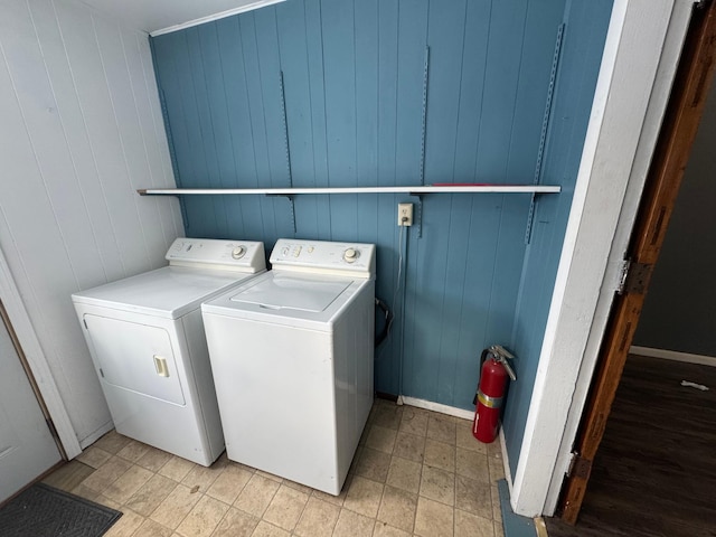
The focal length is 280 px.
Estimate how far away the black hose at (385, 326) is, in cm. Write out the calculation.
Edges: (376, 297), (376, 348)
Real size ≈ 32.7 cm
Size in pixels = 348 - 297 = 51 px
Distance from the camera = focal length × real size / size in pixels = 280 × 32.7 / 51 = 179.5 cm
